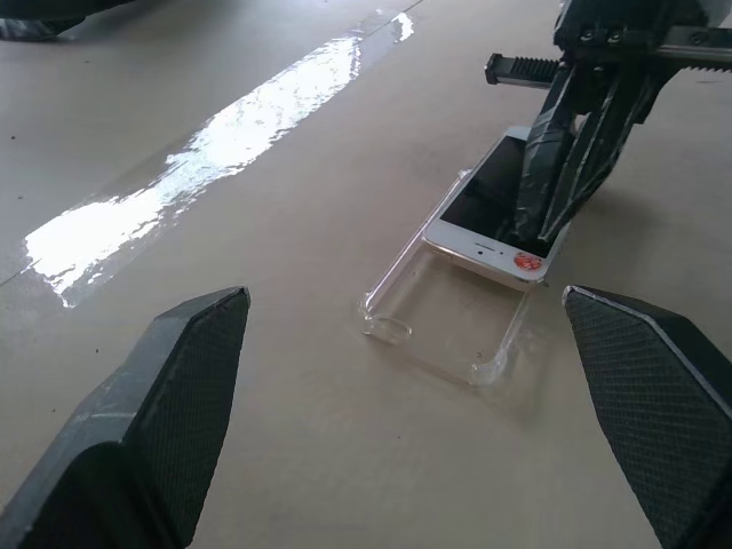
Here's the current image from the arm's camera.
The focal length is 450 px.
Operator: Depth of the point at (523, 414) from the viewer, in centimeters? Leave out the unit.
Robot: 15.5
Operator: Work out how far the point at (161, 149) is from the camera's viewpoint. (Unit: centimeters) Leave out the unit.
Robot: 24.9
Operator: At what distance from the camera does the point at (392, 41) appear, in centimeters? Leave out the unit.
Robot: 36.5
